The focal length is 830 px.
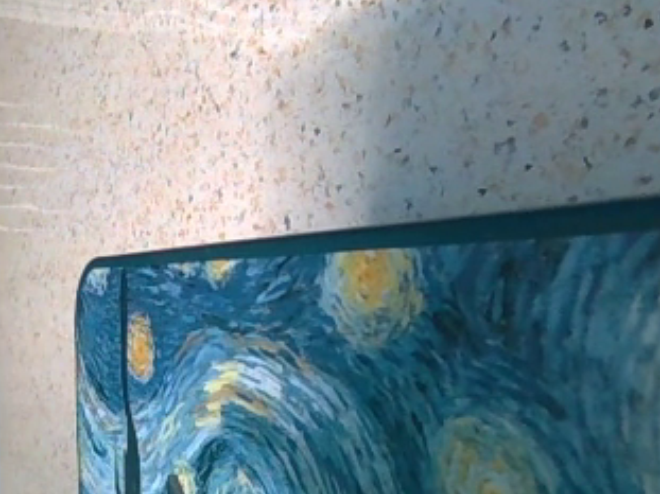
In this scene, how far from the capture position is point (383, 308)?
3.71 inches

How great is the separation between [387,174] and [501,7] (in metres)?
0.05

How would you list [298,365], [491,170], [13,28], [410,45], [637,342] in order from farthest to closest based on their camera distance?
[13,28] > [410,45] > [491,170] > [298,365] > [637,342]

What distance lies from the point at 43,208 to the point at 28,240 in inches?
1.55

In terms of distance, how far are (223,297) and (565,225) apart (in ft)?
0.19

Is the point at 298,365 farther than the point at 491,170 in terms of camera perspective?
No

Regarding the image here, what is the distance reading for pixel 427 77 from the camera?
7.80 inches

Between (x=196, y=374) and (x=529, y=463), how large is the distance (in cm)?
6.2

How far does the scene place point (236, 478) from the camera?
4.73 inches

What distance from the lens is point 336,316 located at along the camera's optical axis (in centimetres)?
10.0

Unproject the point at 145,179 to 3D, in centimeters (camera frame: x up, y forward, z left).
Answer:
(2.8, 34.1, 7.7)

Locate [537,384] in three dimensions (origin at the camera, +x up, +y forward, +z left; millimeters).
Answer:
(-13, 79, -19)

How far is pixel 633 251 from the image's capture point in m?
0.07

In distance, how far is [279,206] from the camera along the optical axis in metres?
0.25

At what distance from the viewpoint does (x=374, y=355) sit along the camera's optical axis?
0.10 metres

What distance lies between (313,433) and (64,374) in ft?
1.20

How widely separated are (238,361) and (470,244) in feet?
0.15

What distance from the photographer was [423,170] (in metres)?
0.20

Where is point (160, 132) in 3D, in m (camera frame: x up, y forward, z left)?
(0.046, 0.328, 0.068)

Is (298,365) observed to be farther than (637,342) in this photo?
Yes

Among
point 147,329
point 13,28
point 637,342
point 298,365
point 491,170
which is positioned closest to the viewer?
point 637,342

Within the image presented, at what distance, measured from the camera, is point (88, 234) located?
0.40m
